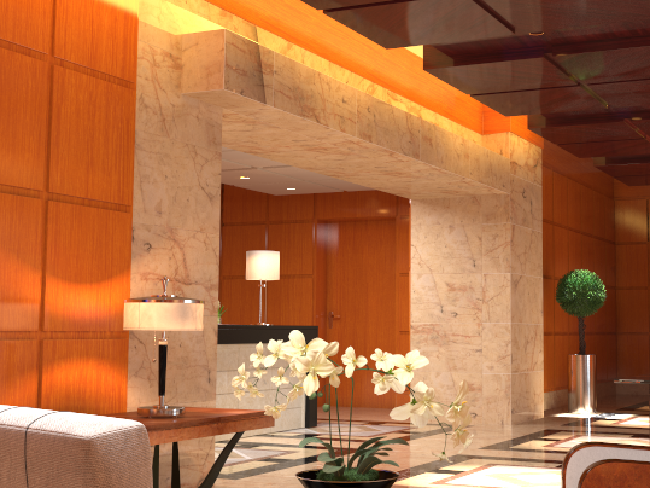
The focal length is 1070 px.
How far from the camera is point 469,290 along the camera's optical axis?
12.9 metres

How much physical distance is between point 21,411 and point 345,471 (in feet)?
5.43

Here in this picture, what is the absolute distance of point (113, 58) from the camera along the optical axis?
22.3 ft

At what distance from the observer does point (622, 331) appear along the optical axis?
1875cm

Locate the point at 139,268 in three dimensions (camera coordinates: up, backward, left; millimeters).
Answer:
(-160, -7056, 1208)

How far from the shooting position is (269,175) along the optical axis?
42.2 feet

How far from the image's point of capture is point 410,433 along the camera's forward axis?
11.6m

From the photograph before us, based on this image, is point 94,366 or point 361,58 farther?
point 361,58

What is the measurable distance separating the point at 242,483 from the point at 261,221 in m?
8.43

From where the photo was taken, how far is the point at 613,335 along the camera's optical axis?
18.6 m

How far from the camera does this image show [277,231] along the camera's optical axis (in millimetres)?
15765

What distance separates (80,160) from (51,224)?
0.47 meters

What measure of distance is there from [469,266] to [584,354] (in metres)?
2.69

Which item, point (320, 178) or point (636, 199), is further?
point (636, 199)

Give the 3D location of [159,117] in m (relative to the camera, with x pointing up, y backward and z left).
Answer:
(0.85, -7.29, 1.11)

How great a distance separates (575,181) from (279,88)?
384 inches

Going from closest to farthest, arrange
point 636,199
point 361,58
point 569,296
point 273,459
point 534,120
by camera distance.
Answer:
1. point 273,459
2. point 361,58
3. point 534,120
4. point 569,296
5. point 636,199

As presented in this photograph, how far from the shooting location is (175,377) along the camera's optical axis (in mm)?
7371

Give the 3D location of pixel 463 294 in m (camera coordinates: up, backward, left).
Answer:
(-0.61, -12.92, -1.69)

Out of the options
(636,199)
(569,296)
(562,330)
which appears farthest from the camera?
(636,199)

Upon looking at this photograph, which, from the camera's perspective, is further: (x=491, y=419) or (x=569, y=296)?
(x=569, y=296)

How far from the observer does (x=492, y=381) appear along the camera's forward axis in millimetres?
12662

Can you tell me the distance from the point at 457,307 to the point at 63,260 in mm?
7319
